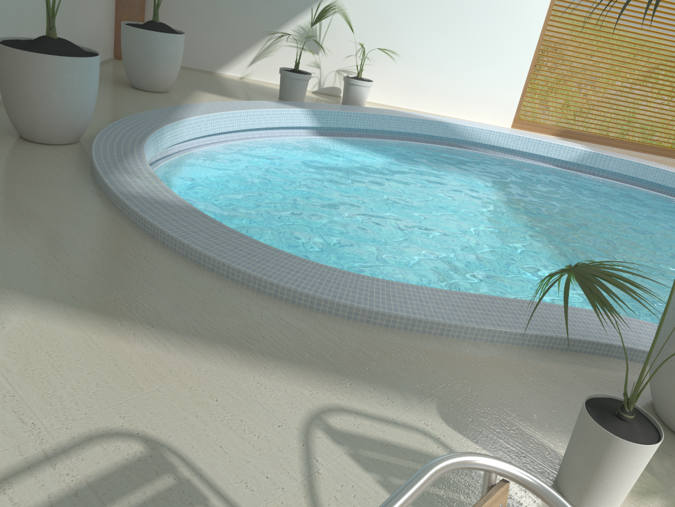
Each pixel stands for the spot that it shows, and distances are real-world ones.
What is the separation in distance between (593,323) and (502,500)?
229 centimetres

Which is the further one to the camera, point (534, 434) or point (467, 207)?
point (467, 207)

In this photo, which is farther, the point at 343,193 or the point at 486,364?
the point at 343,193

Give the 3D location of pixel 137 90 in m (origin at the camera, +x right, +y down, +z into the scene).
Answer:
(-2.17, -1.77, 6.34)

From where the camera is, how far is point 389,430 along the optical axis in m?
2.10

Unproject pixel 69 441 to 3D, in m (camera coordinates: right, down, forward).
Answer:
(-0.81, 0.57, 1.77)

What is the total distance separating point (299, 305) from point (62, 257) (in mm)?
1142

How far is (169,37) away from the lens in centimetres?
611

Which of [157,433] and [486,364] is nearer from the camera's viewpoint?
[157,433]

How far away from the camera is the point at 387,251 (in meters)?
4.27

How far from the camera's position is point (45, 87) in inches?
153

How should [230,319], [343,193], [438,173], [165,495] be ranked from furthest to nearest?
[438,173], [343,193], [230,319], [165,495]

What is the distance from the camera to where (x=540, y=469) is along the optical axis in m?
2.07

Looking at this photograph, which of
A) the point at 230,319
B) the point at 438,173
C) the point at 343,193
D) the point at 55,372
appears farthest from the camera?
the point at 438,173

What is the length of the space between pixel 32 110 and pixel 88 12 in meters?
3.27

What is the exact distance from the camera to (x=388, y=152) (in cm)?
709

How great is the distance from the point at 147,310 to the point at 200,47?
6469 millimetres

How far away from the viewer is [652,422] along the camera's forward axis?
1906 millimetres

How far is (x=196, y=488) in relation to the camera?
1705mm

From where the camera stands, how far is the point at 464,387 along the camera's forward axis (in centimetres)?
243

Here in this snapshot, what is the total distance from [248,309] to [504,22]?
7.03m

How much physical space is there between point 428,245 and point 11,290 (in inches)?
116

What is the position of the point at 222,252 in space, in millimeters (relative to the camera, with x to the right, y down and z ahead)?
(-583, -5, 2963)
